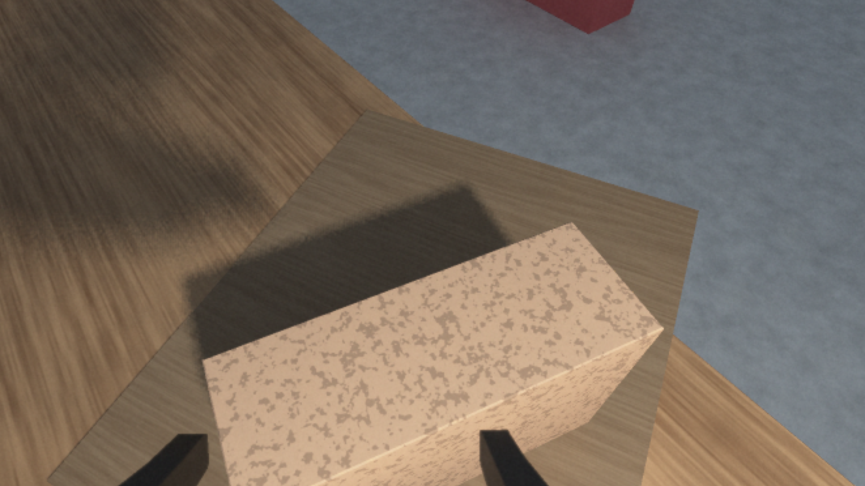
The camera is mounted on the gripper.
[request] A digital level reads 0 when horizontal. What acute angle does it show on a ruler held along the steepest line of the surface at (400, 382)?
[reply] roughly 0°
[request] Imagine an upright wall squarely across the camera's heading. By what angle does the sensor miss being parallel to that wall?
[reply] roughly 51°
